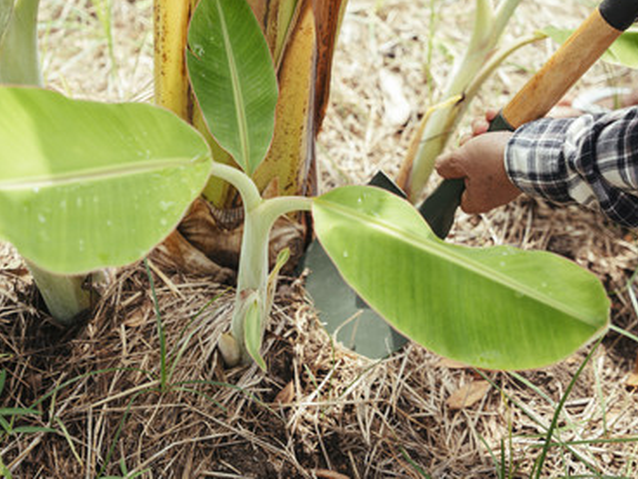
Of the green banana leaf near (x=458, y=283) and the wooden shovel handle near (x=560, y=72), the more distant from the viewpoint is the wooden shovel handle.
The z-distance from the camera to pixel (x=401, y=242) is 0.760m.
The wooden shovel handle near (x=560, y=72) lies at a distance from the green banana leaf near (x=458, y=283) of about 0.309m.
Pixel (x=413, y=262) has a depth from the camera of 0.755m.
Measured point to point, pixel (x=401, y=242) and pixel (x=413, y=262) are 0.021m apart.
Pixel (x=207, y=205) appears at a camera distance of 1.005m.
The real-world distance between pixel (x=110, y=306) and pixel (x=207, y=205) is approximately 0.171m.
